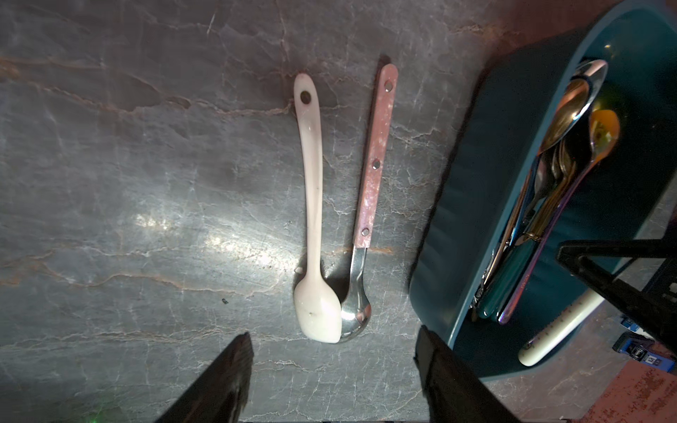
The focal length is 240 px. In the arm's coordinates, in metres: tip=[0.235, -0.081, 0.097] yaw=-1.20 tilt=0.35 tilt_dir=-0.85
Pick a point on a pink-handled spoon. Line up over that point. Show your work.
Pink-handled spoon: at (375, 165)
Spot straight below the gripper: (297, 243)
Error right in the image ≈ 0.054 m
Error up in the image ≈ 0.052 m
Image right, in the arm's axes = (cos(yaw), sin(yaw)) = (cos(-1.20), sin(-1.20)) = (0.362, -0.932)
Image up, in the arm's axes = (-sin(yaw), cos(yaw)) = (0.932, 0.362)
Move = error right × image right + error up × image up = 0.054 × (0.362, -0.932) + 0.052 × (0.932, 0.362) = (0.068, -0.032) m
Goal = tip + move = (0.235, -0.081) + (0.068, -0.032) = (0.303, -0.113) m
Distance to move = √(0.068² + (-0.032)²) = 0.075 m
Already lined up (within 0.02 m)? 0.075 ≥ 0.02, so no
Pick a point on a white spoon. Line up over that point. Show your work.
White spoon: at (312, 191)
Spot straight below the gripper: (297, 243)
Error right in the image ≈ 0.011 m
Error up in the image ≈ 0.037 m
Image right, in the arm's axes = (cos(yaw), sin(yaw)) = (cos(-1.20), sin(-1.20)) = (0.362, -0.932)
Image up, in the arm's axes = (-sin(yaw), cos(yaw)) = (0.932, 0.362)
Move = error right × image right + error up × image up = 0.011 × (0.362, -0.932) + 0.037 × (0.932, 0.362) = (0.038, 0.003) m
Goal = tip + move = (0.235, -0.081) + (0.038, 0.003) = (0.273, -0.078) m
Distance to move = √(0.038² + 0.003²) = 0.038 m
Already lined up (within 0.02 m)? 0.038 ≥ 0.02, so no
